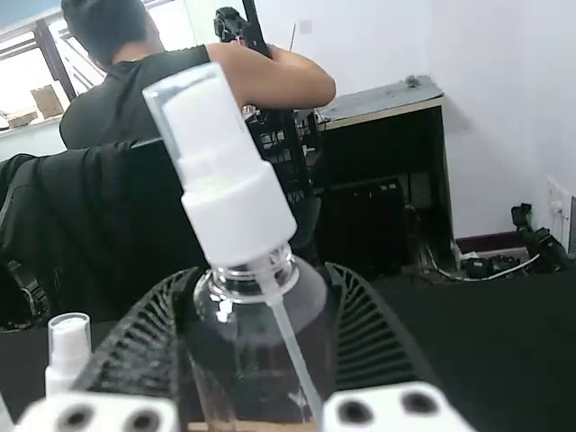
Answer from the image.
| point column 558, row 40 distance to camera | 1.136m. |
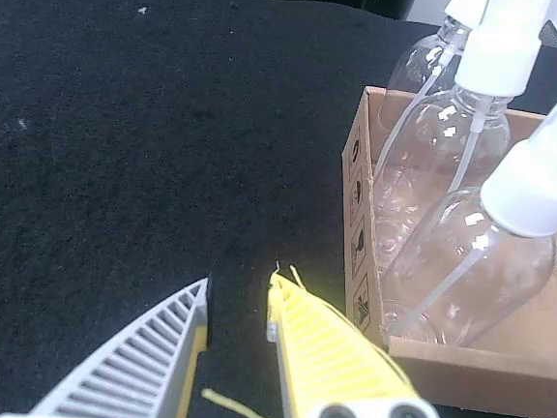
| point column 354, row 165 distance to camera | 0.252m. |
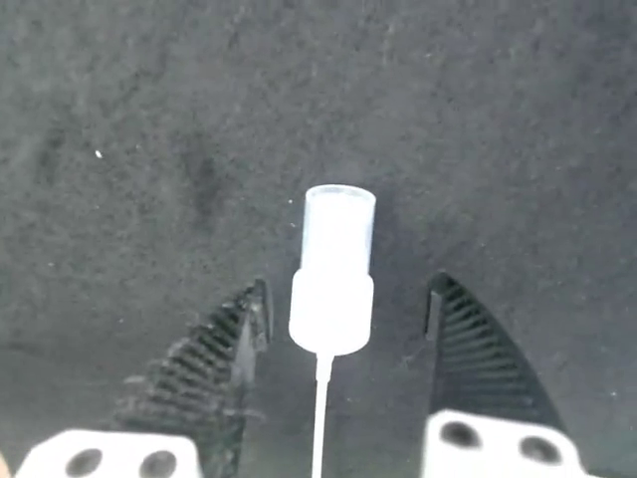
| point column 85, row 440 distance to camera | 0.075m. |
